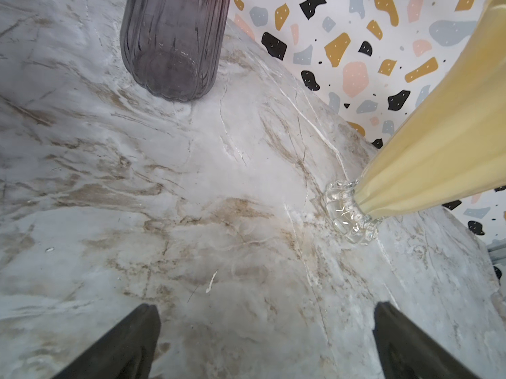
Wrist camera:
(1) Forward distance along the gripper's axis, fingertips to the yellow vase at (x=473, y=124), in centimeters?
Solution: 11.1 cm
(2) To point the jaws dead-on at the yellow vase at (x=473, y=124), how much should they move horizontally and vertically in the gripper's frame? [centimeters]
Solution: 15.5 cm to the right, 4.9 cm up
